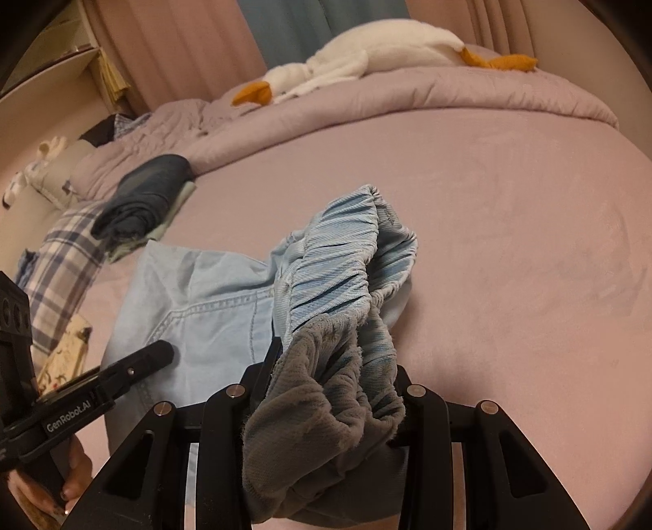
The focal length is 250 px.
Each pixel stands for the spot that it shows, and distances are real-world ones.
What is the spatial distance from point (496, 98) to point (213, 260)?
57.5cm

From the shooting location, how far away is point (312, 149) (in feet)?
1.301

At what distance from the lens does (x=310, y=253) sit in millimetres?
112

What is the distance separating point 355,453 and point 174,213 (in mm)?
520

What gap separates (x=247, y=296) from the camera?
0.163m

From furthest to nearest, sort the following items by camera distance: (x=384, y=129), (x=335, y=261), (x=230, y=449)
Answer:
(x=384, y=129), (x=335, y=261), (x=230, y=449)

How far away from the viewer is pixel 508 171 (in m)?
0.222

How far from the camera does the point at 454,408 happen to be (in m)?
0.072

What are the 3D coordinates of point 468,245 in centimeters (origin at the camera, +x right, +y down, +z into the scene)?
(11.9, -2.9, 18.5)

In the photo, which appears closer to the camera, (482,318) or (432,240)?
(482,318)

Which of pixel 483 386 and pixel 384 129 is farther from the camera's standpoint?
pixel 384 129

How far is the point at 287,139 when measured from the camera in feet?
1.513

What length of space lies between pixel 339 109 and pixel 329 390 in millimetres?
500

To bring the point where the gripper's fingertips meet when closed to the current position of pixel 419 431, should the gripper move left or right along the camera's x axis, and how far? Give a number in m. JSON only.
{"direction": "right", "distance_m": 0.026}

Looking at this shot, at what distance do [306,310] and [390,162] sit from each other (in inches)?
10.77

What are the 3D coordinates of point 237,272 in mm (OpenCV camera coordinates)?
(-62, -5, 170)

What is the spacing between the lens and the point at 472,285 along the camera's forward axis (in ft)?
0.536

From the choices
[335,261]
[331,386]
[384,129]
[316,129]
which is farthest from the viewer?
[316,129]

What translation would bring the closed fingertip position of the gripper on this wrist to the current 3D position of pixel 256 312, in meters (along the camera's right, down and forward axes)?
(-0.045, -0.016, 0.028)

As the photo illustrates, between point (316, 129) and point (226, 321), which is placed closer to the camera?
point (226, 321)

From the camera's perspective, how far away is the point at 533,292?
140mm

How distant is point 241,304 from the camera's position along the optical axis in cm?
16.2

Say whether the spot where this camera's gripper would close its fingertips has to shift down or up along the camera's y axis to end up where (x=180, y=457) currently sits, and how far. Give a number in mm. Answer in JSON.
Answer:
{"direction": "down", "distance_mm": 19}

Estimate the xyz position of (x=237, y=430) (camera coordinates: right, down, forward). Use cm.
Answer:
(-2.6, 4.5, 6.3)

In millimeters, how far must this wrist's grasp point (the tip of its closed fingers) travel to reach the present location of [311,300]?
41

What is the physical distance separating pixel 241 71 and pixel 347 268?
4.549 ft

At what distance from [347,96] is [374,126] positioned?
0.328 ft
